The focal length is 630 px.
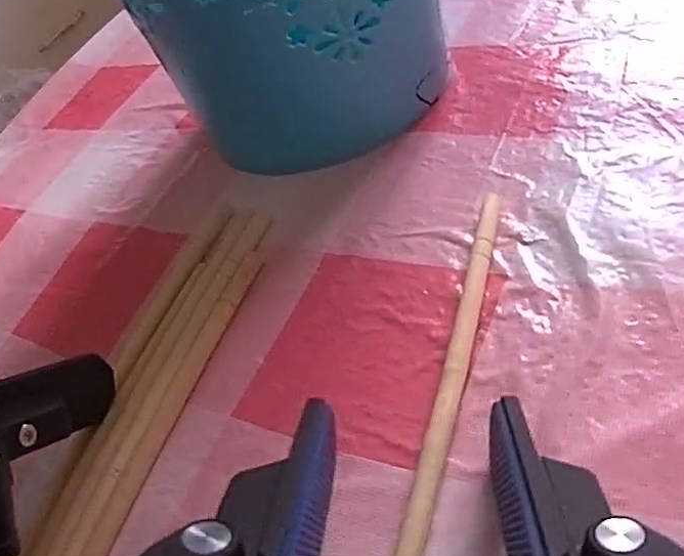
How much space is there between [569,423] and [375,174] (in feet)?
0.35

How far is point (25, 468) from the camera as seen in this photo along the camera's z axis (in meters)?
0.16

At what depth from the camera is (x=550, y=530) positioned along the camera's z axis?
0.263ft

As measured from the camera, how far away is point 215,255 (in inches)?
7.79

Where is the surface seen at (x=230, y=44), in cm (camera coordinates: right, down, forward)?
(-3.4, -6.8, 17.4)

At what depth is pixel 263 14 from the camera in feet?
0.54

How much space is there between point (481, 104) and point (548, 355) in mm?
105

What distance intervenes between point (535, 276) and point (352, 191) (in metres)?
0.07

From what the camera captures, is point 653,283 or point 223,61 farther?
point 223,61

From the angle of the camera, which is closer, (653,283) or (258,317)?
(653,283)

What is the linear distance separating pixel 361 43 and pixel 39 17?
1226 mm

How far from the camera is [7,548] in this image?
97 millimetres

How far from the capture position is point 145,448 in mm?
155

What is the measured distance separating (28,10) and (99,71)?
992 millimetres

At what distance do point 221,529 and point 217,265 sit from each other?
119 mm

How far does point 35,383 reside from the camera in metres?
0.14

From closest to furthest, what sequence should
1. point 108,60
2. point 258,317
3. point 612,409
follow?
1. point 612,409
2. point 258,317
3. point 108,60

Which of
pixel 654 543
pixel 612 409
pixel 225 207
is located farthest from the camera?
pixel 225 207

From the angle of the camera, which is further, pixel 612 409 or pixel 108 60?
pixel 108 60

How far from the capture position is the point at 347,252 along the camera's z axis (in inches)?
7.10

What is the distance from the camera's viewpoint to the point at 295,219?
0.20 meters

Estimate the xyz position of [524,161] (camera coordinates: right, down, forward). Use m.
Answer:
(0.055, -0.035, 0.182)

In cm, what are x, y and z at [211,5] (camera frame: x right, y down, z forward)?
(-3.8, -7.6, 16.3)
